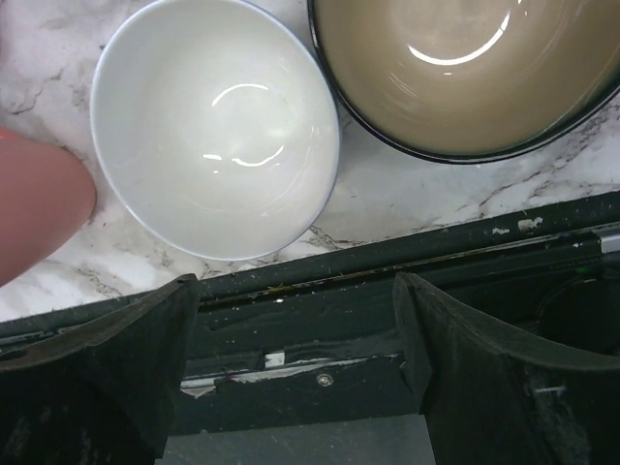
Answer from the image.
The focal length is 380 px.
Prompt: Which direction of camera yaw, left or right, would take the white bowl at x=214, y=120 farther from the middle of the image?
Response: Right

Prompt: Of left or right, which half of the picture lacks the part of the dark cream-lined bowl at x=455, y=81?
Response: Left

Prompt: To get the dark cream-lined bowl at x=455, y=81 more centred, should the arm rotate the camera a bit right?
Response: Yes

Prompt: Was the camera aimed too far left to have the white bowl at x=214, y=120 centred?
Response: No

